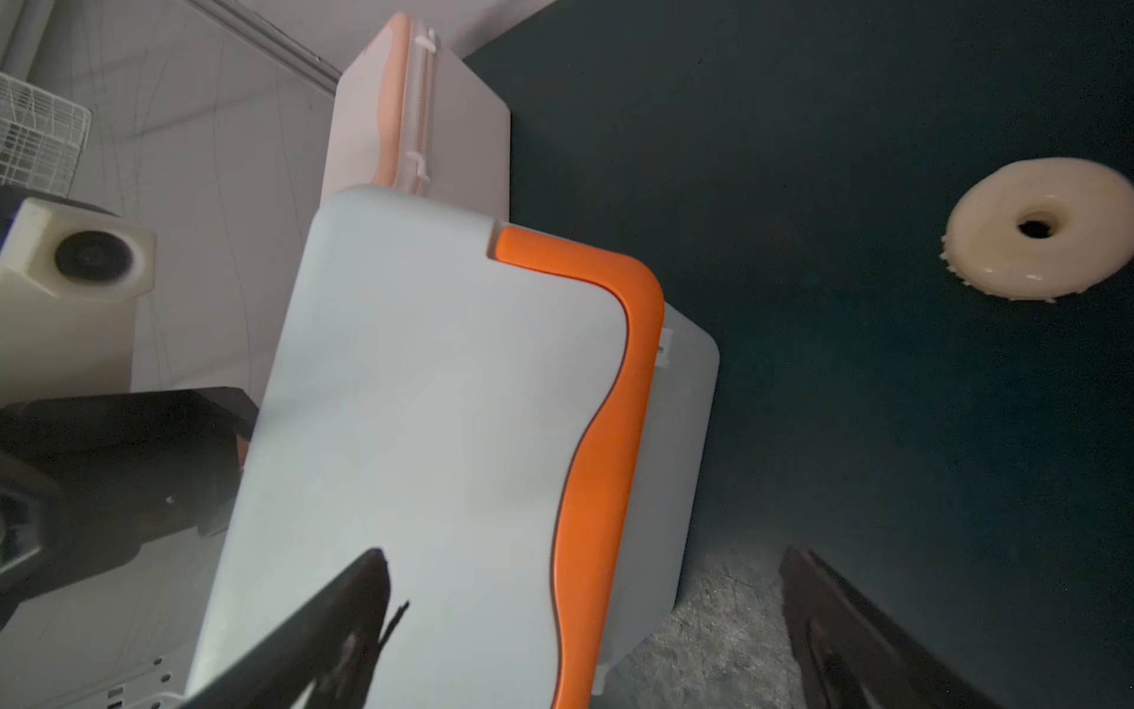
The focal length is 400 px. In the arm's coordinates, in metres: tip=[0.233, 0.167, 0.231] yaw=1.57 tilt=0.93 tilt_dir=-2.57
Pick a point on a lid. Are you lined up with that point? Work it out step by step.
Lid: at (429, 399)
Spot straight below the gripper: (770, 510)
Gap right in the image ≈ -0.091 m
Gap up in the image ≈ 0.049 m
Image right, in the arm's axes = (cos(yaw), sin(yaw)) = (cos(1.57), sin(1.57)) = (0.001, 1.000)
Image up, in the arm's axes = (-sin(yaw), cos(yaw)) = (-1.000, 0.001)
Move = gap right × image right + gap up × image up = -0.091 × (0.001, 1.000) + 0.049 × (-1.000, 0.001) = (-0.049, -0.091) m
New position = tip + move = (0.233, 0.167) + (-0.049, -0.091) = (0.184, 0.076) m
Length of the move = √((-0.049)² + (-0.091)²) = 0.103 m
Lined up (within 0.02 m)? 0.103 ≥ 0.02, so no
